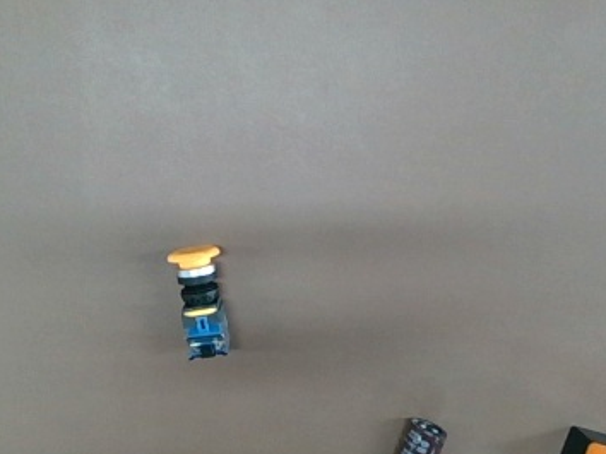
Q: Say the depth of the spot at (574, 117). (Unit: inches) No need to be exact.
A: 20 in
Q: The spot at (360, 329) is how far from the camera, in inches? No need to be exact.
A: 20 in
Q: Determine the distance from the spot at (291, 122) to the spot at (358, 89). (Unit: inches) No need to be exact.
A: 2 in
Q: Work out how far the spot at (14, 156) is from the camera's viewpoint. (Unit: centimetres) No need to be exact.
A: 48 cm
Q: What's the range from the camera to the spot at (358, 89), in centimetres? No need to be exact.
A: 49 cm
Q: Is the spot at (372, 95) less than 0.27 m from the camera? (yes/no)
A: no
